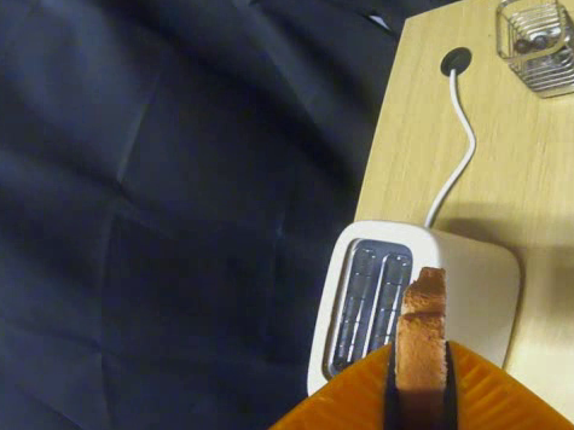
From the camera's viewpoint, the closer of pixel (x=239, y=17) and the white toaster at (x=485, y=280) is the white toaster at (x=485, y=280).
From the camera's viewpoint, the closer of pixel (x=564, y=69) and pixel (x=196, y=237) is pixel (x=564, y=69).
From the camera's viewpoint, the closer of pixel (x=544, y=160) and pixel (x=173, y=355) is pixel (x=544, y=160).
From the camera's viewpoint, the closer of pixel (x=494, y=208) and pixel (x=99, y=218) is pixel (x=494, y=208).
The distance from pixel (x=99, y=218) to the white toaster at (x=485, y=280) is 717 mm.
